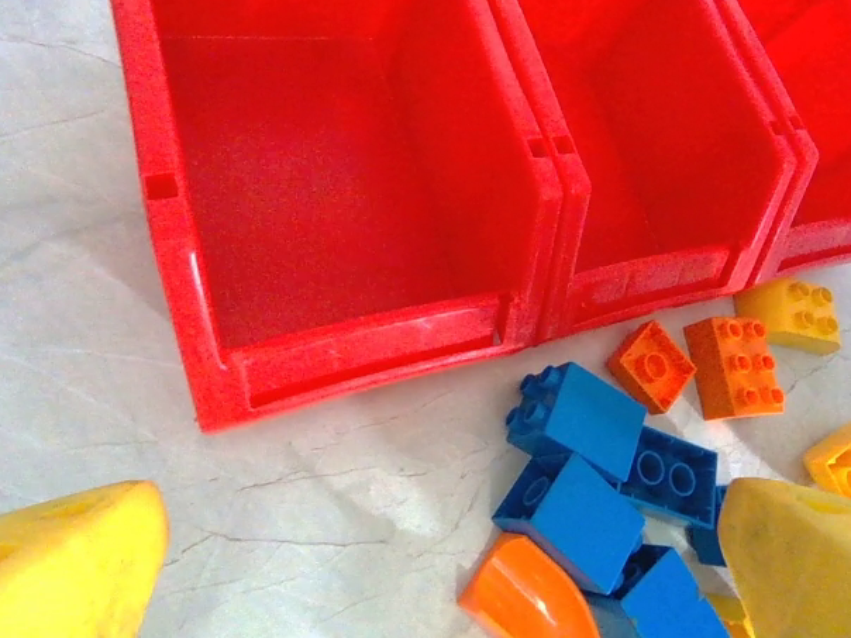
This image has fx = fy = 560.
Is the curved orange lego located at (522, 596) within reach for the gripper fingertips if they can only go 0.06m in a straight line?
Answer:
no
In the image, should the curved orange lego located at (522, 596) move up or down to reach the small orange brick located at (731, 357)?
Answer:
up
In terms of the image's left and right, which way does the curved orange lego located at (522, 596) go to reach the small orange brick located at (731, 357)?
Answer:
right
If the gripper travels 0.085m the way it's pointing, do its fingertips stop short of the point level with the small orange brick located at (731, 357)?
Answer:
yes
